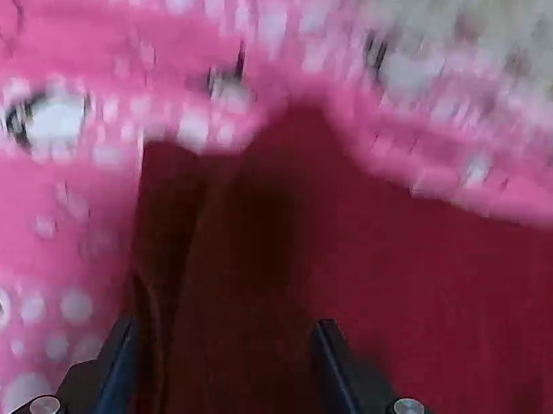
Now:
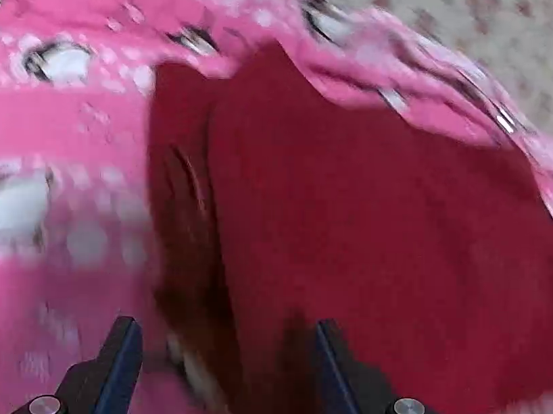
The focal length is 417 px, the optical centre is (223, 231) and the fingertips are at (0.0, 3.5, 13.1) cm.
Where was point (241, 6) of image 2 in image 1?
[283, 42]
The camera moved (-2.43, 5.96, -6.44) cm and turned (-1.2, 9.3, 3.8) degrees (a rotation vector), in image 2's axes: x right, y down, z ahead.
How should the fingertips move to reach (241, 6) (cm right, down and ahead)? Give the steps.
In image 1: (283, 42)
Lens distortion: significant, but it mostly cancels in the depth
With the camera's turn undone = (283, 42) rotated by (1.2, -9.3, -3.8) degrees = (202, 32)
Disparity in x = 202 - 241 = -39 px
Pixels from centre = 202 - 223 = -21 px
Depth = (focal length * move right - pixels from centre * move ahead) / disparity = (417 * (-2.43) - (-21) * (-6.44)) / (-39) = (-1013.31 - 135.24) / (-39) = -1148.55 / (-39) = 29.4 cm
Right of the camera ≈ 1.4 cm
Down from the camera ≈ -17.7 cm
Offset = (right, down, depth) - fingertips = (1.4, -17.7, 29.4) - (0.0, 3.5, 13.1) = (1.4, -21.2, 16.3) cm
Is that point where the fingertips would close? no
